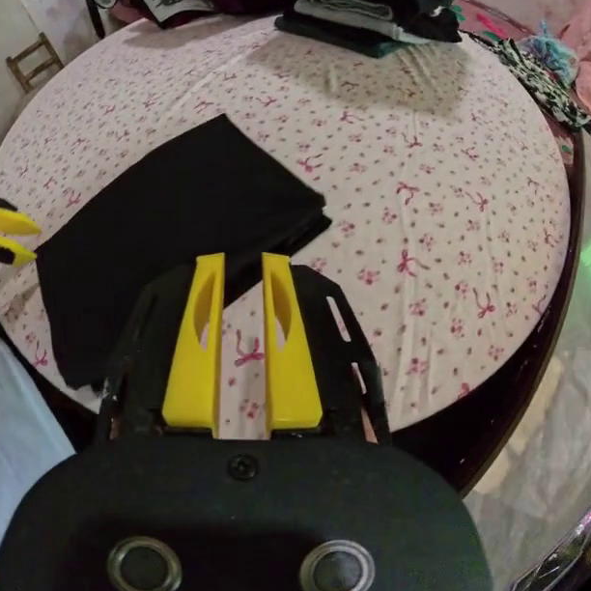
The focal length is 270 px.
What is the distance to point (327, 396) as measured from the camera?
71mm

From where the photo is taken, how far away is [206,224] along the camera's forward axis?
25.0 cm

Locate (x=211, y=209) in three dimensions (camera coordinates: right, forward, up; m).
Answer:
(-0.084, 0.256, 0.088)

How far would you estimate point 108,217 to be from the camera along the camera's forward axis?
251 mm

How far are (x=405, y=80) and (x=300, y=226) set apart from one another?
34.5 centimetres

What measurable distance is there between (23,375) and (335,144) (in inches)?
18.18

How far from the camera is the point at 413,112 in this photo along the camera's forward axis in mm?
314

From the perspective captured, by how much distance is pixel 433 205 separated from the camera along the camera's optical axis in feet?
0.88

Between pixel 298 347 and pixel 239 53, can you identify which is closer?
pixel 298 347

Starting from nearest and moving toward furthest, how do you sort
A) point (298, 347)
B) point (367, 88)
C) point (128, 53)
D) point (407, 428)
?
1. point (298, 347)
2. point (407, 428)
3. point (367, 88)
4. point (128, 53)

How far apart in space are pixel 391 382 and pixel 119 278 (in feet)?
0.88

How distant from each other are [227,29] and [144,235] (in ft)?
1.84

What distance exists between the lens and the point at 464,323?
23.1 centimetres

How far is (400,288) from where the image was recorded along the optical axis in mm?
239

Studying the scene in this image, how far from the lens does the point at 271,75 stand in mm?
336

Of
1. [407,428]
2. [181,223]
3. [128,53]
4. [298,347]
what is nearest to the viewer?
[298,347]

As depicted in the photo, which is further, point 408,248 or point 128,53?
point 128,53

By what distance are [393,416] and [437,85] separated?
490mm

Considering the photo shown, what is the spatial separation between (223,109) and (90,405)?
0.40 metres

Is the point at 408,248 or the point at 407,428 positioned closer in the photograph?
the point at 407,428

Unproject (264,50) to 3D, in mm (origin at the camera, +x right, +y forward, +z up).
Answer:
(-35, 365, 443)

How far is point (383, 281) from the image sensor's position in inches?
9.46

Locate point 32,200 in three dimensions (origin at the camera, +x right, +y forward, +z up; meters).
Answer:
(-0.395, 0.262, 0.135)
